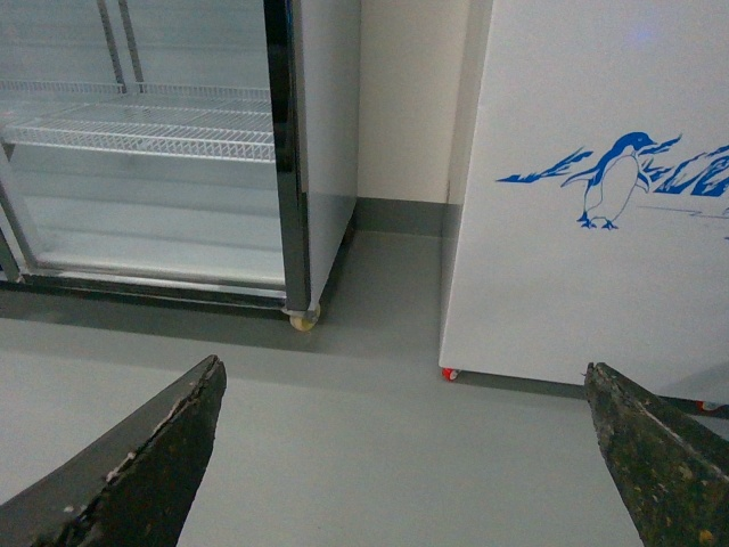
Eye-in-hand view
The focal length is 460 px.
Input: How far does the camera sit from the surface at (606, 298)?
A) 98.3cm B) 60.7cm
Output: B) 60.7cm
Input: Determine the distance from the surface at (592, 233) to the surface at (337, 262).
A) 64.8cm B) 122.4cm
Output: A) 64.8cm
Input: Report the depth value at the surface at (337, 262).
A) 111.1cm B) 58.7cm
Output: A) 111.1cm
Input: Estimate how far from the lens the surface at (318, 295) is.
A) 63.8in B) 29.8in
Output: B) 29.8in
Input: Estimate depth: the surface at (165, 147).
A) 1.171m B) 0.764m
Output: B) 0.764m
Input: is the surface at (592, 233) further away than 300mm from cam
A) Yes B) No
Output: A) Yes
